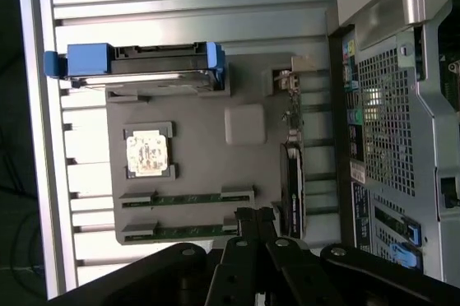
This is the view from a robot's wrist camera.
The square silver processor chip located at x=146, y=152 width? Probably around 4.5 centimeters.
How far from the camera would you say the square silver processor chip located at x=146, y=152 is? Depth: 35.1 centimeters.
